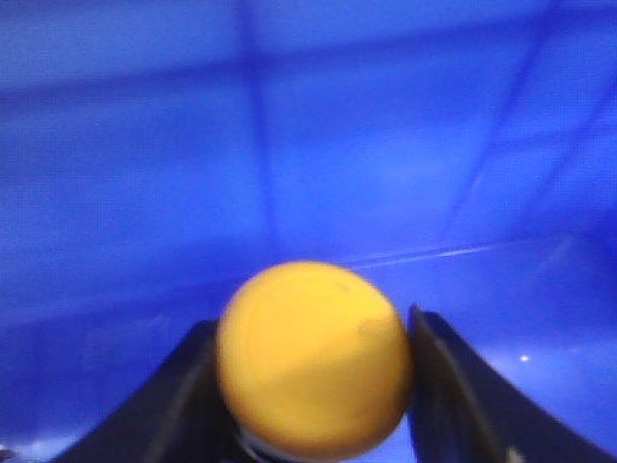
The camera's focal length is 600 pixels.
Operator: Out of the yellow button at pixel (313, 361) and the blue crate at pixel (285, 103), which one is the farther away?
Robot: The blue crate, by depth.
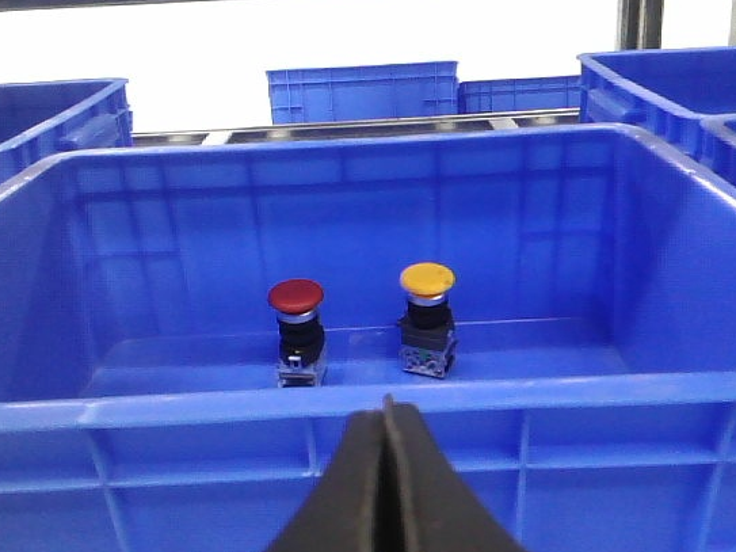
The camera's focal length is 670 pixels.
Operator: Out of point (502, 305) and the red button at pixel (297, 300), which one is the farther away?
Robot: Point (502, 305), by depth.
